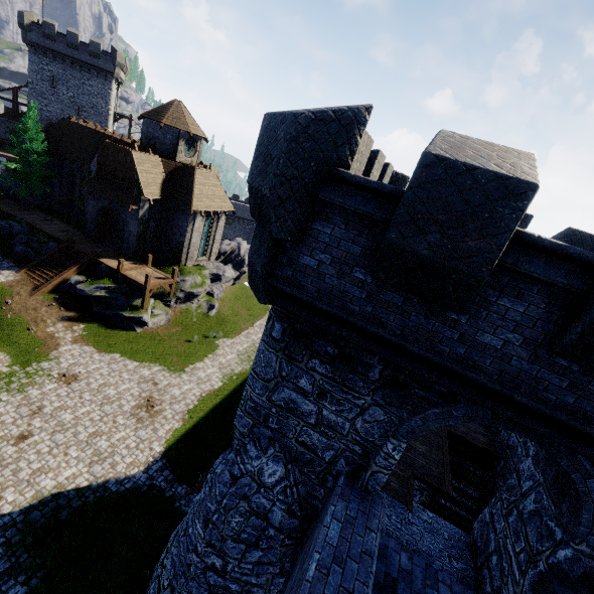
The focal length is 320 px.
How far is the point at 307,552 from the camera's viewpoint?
5939 mm

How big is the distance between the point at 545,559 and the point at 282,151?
8.12m

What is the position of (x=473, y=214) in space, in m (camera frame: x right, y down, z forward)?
(2.17, -1.01, 4.05)

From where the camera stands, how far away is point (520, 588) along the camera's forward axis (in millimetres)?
5938

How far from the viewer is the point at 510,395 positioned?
4.79 m

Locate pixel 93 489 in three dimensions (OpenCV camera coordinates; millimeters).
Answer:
(-9541, 9005, 14669)

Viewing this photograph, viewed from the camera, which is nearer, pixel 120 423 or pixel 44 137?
pixel 120 423

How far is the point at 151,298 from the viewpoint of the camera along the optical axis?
2748 cm

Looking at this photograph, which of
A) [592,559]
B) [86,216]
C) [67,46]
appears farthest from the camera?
[67,46]

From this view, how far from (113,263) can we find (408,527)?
2780 centimetres

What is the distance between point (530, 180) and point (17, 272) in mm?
32372

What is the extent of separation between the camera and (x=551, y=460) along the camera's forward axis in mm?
6553

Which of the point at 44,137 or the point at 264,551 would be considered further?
the point at 44,137

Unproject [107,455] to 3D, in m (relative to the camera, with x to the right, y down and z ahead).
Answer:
(-9.81, 8.18, 16.24)

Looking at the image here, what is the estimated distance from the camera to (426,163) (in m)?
4.10

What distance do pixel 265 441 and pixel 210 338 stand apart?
892 inches

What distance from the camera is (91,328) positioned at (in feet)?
79.3

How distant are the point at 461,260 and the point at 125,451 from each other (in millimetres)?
18960

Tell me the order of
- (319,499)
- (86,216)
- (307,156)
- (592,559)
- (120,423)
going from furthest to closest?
1. (86,216)
2. (120,423)
3. (319,499)
4. (592,559)
5. (307,156)

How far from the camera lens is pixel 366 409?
6.29 meters

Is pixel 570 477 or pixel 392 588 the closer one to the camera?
pixel 570 477

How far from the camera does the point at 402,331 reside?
521 centimetres

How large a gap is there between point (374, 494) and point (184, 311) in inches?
1033
